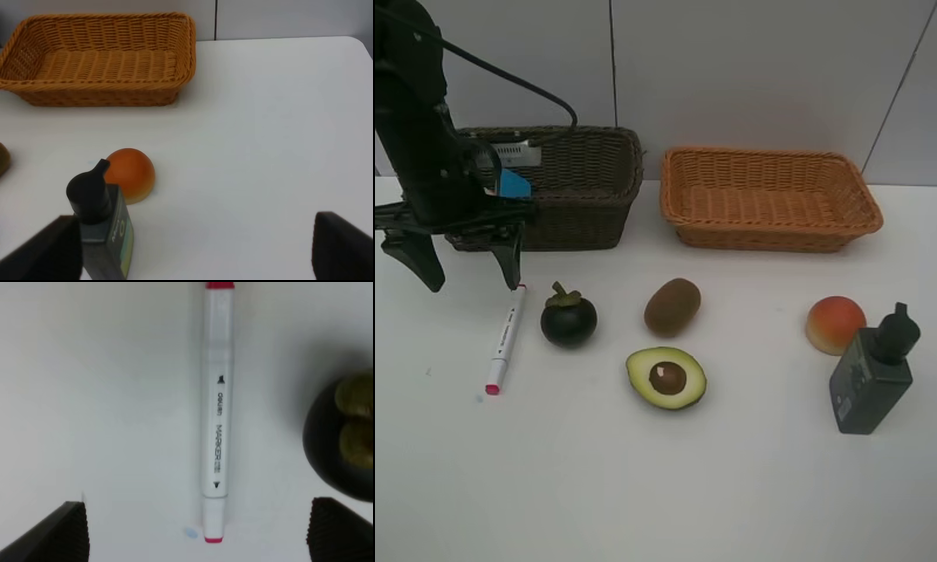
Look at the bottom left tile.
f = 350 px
### How much does the wrist need to advance for the fingertips to be even with the marker at 216,416? [centimeters] Reply in plain English.
Only counting the approach direction, the marker at 216,416 is forward of the fingertip plane by 6.2 cm.

### So is the marker at 216,416 left of the fingers, or right of them? Reply in plain English.
The marker at 216,416 lies to the gripper's right.

### For the marker at 216,416, give the up-or-down offset from the gripper's boresight in the wrist image. [centimeters] Reply in plain English.
The gripper's vertical error to the marker at 216,416, expressed in its own frame, is 1.0 cm up.

